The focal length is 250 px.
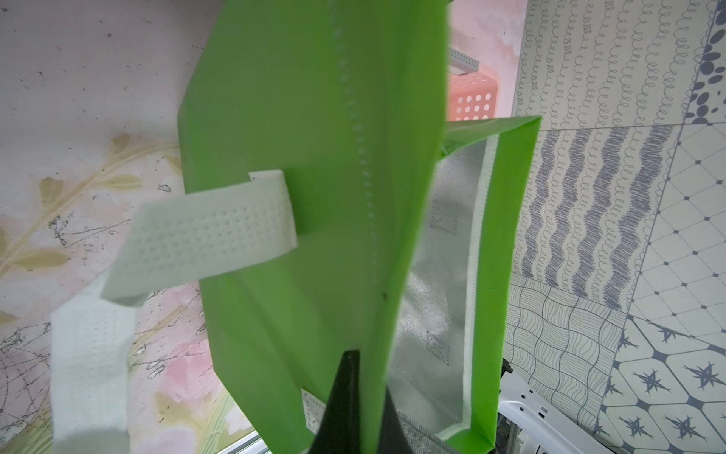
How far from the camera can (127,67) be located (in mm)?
209

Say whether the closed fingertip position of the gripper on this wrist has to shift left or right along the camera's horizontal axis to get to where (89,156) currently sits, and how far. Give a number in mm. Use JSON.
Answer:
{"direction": "left", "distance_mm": 218}

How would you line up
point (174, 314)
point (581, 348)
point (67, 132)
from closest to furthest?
point (67, 132), point (174, 314), point (581, 348)

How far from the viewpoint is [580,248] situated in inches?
23.01

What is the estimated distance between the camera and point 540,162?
627 mm

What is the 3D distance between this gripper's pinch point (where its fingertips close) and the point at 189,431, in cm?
33.9

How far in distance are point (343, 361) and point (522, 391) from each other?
1.596 ft

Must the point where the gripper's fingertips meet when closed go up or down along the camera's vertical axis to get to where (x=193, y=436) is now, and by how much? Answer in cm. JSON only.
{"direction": "down", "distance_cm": 19.1}

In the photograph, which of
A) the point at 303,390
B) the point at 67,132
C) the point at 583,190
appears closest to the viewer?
the point at 303,390

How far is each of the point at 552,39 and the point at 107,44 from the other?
31.04 inches

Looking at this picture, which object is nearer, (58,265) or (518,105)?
(58,265)

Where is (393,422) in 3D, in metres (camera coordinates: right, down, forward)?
(0.009, 0.047, 0.063)

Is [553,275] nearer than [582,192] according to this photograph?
No

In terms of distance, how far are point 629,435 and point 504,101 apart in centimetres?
74.5

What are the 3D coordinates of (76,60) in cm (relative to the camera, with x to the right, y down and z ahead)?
(-21.3, -11.3, 19.2)

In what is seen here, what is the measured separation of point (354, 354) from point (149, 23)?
0.946ft

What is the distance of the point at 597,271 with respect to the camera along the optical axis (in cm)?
56.6

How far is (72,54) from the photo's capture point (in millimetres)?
190

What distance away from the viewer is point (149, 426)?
27.3cm

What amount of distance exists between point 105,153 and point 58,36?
0.08 metres

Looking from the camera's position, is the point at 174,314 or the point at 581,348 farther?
the point at 581,348

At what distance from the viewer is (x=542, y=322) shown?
675mm

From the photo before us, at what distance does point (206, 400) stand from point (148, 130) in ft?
0.94

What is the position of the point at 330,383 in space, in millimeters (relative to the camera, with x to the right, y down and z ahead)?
(-10, 54, 91)

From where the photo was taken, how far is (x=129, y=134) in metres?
0.22

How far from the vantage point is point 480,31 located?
0.47m

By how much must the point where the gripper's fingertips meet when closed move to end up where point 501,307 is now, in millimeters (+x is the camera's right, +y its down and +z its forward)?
(116, 15, 110)
